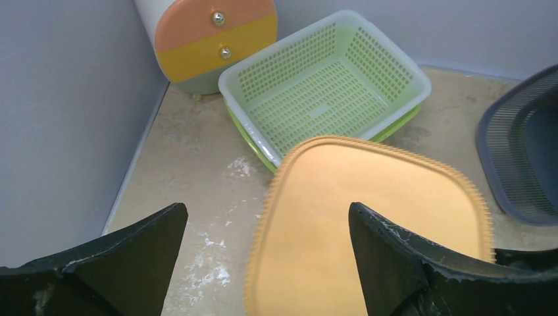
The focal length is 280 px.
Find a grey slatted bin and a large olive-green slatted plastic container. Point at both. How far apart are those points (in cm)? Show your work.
Grey slatted bin: at (518, 125), depth ≈ 60.8 cm
Large olive-green slatted plastic container: at (331, 82), depth ≈ 65.6 cm
Gap across the image ≈ 41.0 cm
Depth gap = 65.6 - 60.8 = 4.8 cm
Distance = √(gap across the image² + depth gap²) = √(41.0² + 4.8²) = 41.3 cm
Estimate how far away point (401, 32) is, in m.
0.647
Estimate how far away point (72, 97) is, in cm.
44.5
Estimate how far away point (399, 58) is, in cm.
56.9
